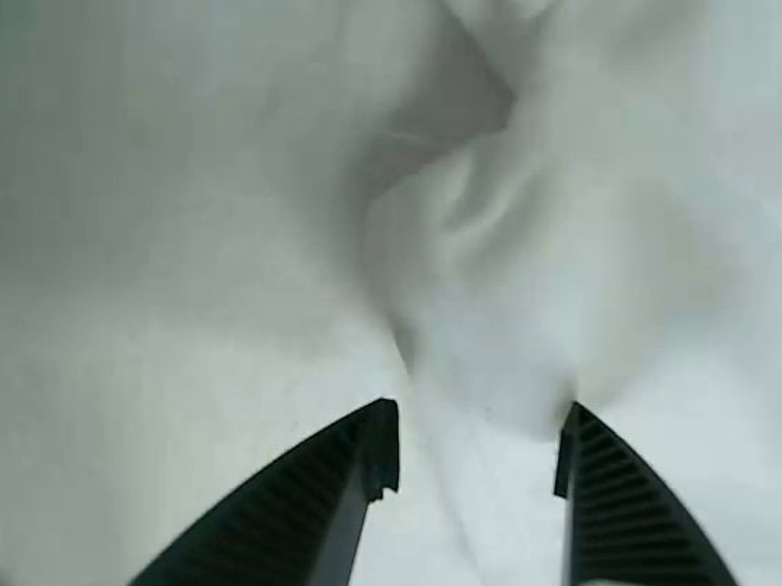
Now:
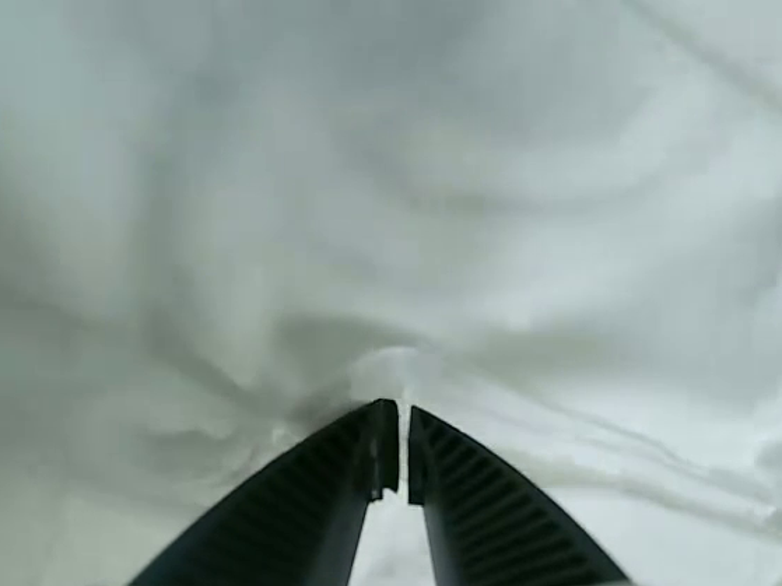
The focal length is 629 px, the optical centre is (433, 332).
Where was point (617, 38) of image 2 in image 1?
out of view
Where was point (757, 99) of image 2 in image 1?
out of view
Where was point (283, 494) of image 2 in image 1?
on the gripper
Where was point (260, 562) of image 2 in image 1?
on the gripper
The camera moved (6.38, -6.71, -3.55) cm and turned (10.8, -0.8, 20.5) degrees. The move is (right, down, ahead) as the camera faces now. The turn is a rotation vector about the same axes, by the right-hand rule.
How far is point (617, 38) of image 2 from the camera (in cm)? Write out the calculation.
In image 1: out of view, so can't triangulate
Estimated depth ~ 12.1 cm
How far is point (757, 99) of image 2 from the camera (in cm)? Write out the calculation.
In image 1: out of view, so can't triangulate
Estimated depth ~ 12.6 cm
